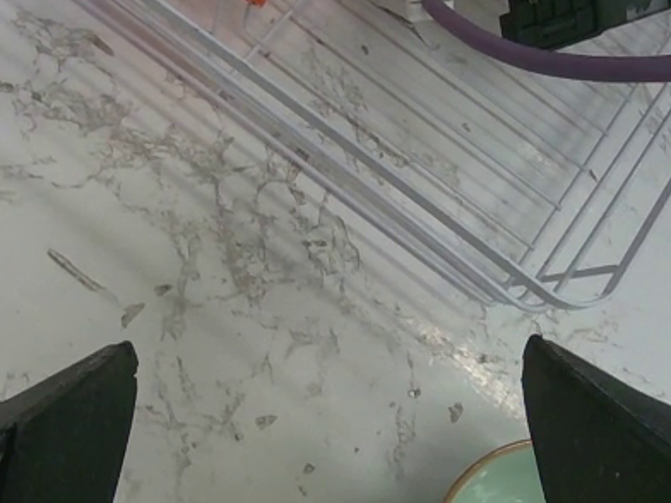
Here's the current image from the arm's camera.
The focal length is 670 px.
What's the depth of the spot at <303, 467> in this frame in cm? 34.9
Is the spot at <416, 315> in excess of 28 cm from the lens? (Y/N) Y
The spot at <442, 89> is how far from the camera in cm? 41.7
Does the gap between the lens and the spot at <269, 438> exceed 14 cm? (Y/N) Y
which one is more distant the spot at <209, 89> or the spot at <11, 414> spot at <209, 89>
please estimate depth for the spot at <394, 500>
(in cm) 35.0
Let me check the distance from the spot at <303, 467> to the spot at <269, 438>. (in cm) 2.4
